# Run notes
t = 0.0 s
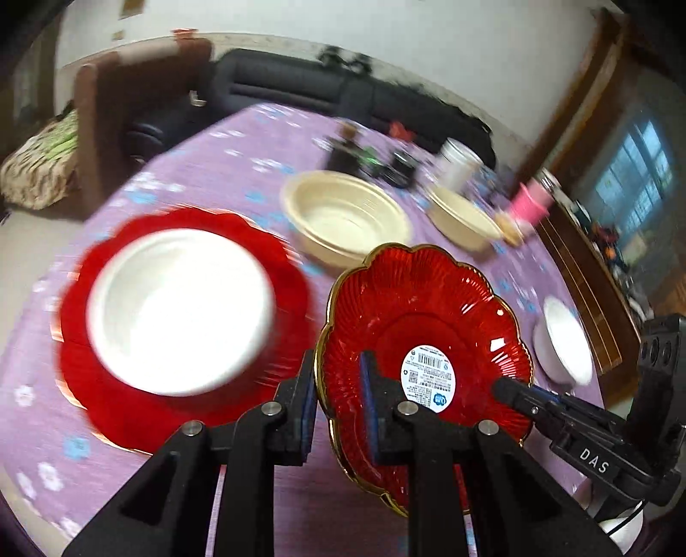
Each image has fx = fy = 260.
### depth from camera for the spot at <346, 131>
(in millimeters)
Approximately 354 mm.

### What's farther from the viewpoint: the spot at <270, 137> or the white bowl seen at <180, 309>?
The spot at <270, 137>.

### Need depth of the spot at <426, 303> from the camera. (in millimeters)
Approximately 173 mm.

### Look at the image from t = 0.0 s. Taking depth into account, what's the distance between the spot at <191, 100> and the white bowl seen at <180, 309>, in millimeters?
Approximately 1536 mm.

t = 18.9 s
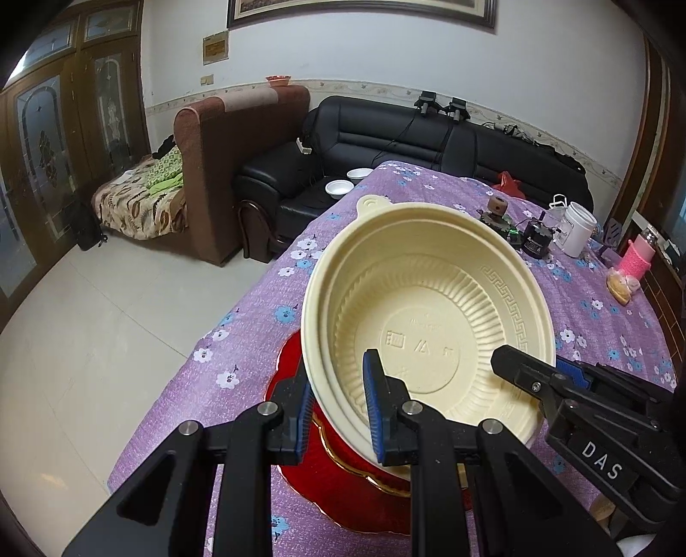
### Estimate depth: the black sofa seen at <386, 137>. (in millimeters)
Approximately 1294 mm.

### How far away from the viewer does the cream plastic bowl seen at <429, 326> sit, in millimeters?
Approximately 158 mm.

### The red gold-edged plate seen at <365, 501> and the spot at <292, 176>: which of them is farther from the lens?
The spot at <292, 176>.

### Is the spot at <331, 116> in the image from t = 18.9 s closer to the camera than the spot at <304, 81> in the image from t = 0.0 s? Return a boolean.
False

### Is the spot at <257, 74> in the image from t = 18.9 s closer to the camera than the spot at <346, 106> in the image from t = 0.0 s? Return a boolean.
False

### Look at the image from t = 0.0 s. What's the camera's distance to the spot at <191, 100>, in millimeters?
Approximately 1015 mm.

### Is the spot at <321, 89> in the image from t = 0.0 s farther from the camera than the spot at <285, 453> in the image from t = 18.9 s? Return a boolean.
True

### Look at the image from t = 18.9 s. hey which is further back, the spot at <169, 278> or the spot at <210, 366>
The spot at <169, 278>.

